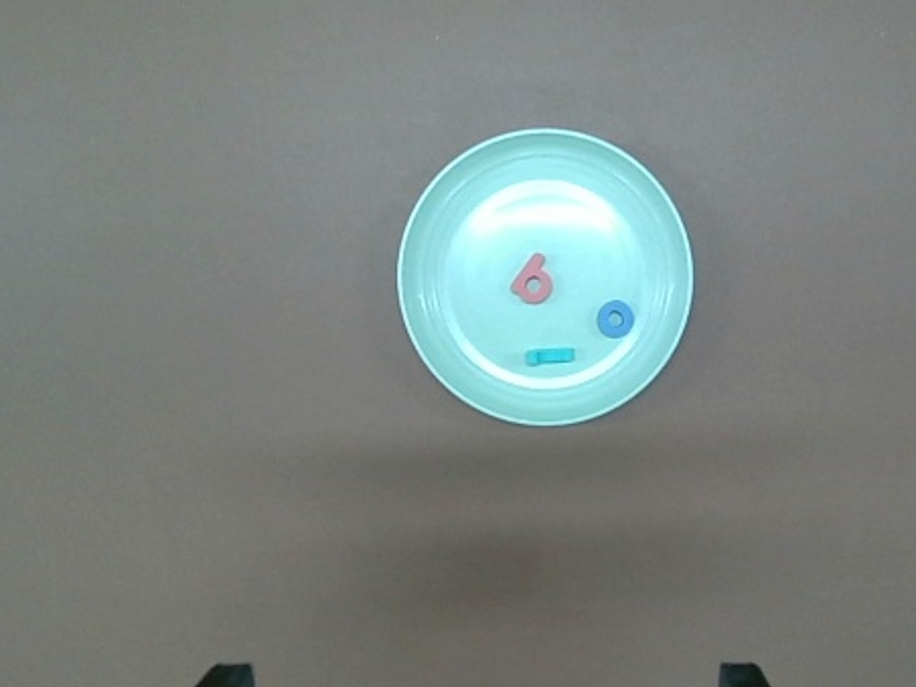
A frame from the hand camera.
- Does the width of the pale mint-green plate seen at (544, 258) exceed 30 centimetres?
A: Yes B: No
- B
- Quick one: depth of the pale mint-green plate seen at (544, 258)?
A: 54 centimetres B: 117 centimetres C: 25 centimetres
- A
